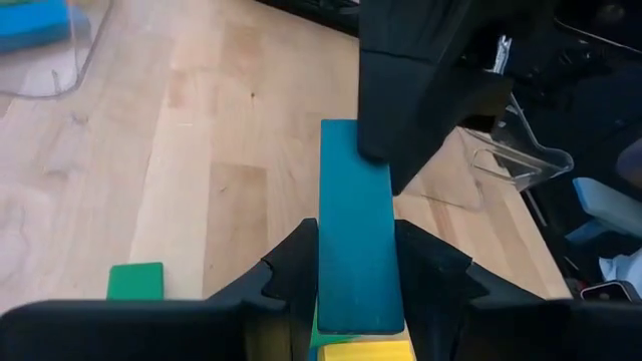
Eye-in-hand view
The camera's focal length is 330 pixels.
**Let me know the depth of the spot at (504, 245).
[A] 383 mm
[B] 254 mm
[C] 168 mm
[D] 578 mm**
A

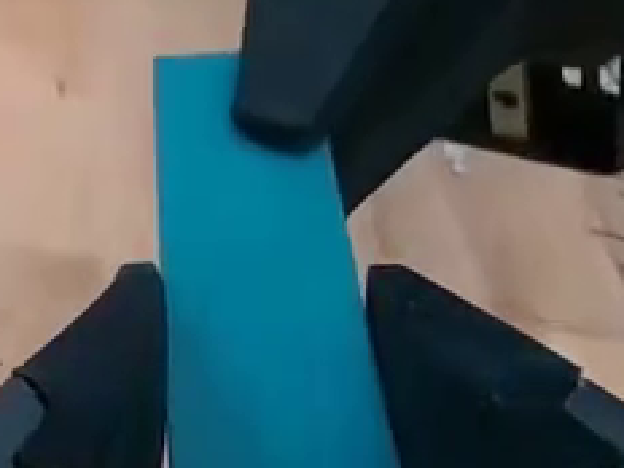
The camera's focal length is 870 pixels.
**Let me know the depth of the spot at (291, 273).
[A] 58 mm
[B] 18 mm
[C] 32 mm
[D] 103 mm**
D

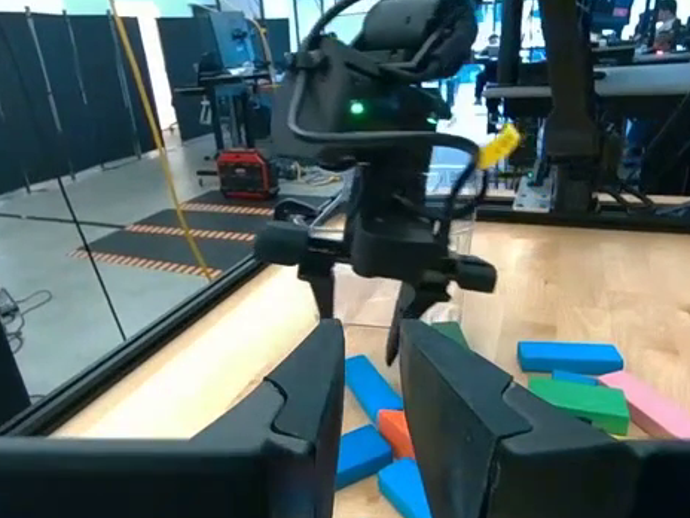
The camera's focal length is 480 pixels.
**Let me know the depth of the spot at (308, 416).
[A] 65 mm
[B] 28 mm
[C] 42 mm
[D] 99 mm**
A

